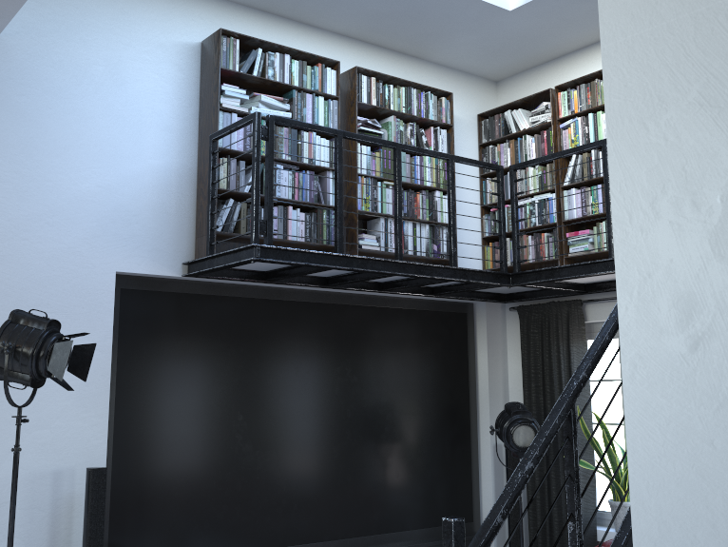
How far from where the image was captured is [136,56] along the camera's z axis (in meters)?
5.67

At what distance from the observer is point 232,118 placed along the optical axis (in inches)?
227

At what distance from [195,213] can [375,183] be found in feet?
4.81

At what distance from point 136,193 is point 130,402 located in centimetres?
138

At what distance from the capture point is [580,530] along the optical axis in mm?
2380

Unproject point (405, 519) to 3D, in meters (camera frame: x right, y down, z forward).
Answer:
(0.33, 1.95, 6.81)

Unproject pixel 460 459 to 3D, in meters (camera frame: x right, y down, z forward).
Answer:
(0.81, 1.57, 7.25)

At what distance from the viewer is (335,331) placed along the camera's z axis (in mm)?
6594

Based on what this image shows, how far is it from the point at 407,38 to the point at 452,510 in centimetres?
393

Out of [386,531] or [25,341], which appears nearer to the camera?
[25,341]

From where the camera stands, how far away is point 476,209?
24.8 ft

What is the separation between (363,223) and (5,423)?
3030 millimetres

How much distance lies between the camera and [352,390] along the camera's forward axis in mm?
6632

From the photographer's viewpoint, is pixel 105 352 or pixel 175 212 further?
pixel 175 212

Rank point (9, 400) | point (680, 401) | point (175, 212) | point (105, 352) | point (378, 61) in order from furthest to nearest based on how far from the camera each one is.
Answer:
point (378, 61) > point (175, 212) > point (105, 352) > point (9, 400) > point (680, 401)

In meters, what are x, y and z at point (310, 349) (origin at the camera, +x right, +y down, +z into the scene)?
(-0.41, 0.58, 6.43)

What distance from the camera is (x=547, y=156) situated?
242 inches

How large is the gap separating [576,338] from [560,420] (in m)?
4.63

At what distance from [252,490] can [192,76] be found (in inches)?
116

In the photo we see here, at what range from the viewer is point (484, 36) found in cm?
688

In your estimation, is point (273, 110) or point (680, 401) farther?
point (273, 110)

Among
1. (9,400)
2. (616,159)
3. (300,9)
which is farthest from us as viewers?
(300,9)

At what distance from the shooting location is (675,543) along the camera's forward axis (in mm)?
1144
